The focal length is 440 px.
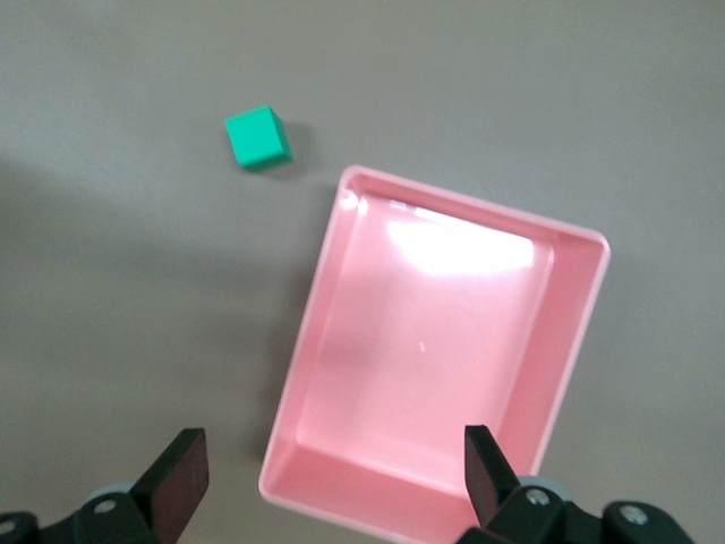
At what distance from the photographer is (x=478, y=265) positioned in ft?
1.569

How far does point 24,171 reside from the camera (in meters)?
0.517

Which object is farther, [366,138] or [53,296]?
[53,296]

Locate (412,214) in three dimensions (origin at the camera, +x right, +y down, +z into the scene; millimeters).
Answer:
(52, -65, 481)

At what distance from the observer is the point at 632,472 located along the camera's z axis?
478 millimetres

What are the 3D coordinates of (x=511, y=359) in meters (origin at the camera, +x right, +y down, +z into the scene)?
(0.161, 0.094, 0.481)

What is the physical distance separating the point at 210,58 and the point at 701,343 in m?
0.623

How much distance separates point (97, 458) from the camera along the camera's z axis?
530 mm

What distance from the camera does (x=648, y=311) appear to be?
18.39 inches

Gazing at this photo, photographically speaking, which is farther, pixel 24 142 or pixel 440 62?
pixel 24 142

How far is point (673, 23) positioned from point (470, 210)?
0.298 metres

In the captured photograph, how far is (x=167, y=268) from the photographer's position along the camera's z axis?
1.671ft

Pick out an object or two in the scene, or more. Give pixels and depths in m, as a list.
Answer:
- tray (572, 341): 0.389 m
- small green foam cube (258, 137): 0.441 m

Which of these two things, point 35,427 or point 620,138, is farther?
point 35,427

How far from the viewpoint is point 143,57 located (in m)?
0.497

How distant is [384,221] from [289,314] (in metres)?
0.150

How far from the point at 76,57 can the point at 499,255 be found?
53.3 centimetres

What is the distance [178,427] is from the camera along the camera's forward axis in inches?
20.45
